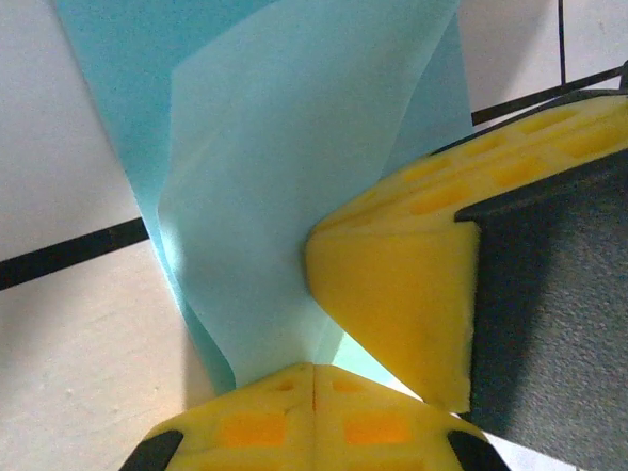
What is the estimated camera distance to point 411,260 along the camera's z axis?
0.07 meters

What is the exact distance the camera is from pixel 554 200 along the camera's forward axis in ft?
0.17

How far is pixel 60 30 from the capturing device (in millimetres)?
59

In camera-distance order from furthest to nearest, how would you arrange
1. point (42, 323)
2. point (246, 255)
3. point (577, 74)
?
point (577, 74) > point (246, 255) > point (42, 323)

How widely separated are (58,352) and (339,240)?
0.05m

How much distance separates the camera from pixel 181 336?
7.6cm

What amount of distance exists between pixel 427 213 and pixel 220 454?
0.157ft

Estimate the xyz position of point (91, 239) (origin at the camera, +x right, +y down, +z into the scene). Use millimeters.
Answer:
(-35, 1, 65)

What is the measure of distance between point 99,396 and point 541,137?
0.301 ft

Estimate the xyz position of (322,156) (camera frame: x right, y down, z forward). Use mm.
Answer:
(2, -17, 92)

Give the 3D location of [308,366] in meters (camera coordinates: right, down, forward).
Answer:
(-0.001, 0.027, 0.089)

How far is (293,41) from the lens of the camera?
8.4 centimetres

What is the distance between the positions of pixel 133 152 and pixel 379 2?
0.220 feet

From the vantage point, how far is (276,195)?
0.09 m

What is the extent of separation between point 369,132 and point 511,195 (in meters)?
0.05

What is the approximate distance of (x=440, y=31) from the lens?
11.2 centimetres

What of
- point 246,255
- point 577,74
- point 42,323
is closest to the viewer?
point 42,323

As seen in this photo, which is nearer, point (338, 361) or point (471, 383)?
point (471, 383)

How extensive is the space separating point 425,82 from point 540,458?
168 mm

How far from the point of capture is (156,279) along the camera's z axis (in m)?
0.07

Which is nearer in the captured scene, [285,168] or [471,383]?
[471,383]

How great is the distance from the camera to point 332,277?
0.275 ft

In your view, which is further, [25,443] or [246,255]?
[246,255]
